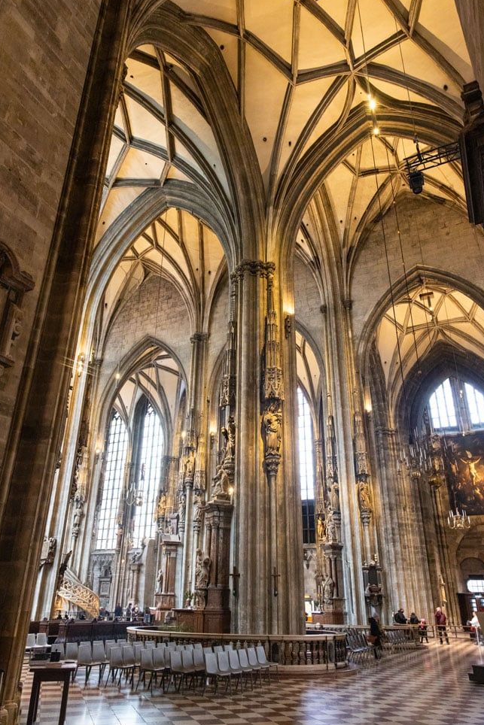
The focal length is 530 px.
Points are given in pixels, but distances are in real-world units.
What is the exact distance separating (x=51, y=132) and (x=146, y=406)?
31.1 metres

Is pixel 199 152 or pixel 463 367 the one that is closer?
pixel 199 152

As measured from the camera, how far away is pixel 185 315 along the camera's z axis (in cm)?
2794

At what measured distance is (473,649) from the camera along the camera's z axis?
1794cm

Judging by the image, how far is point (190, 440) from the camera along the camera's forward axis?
76.4 feet

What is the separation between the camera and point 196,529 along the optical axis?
21726 mm

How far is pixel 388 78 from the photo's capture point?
16.2 m

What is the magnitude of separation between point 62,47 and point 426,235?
19068 millimetres

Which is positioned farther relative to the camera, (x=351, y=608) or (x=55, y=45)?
(x=351, y=608)

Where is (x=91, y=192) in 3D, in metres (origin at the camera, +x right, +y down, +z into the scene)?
(-2.21, -2.50, 7.80)

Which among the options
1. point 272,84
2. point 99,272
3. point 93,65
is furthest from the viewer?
point 99,272

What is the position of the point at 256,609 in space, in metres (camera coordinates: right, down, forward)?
(0.35, 5.99, 12.97)

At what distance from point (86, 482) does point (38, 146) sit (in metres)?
20.6

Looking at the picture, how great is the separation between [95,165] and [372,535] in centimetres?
1598

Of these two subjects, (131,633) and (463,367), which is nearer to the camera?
(131,633)

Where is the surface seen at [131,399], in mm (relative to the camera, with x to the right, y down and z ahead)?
(-7609, 2559, 36633)

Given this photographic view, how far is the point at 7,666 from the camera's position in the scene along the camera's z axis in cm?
539

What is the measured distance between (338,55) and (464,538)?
89.5 ft

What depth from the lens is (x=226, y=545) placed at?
44.9 ft

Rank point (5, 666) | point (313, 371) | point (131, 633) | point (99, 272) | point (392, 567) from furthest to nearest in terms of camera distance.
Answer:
point (313, 371) > point (392, 567) > point (99, 272) > point (131, 633) > point (5, 666)

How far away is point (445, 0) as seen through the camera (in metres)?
14.2

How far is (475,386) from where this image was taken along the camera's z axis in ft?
105

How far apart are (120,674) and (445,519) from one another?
1090 inches
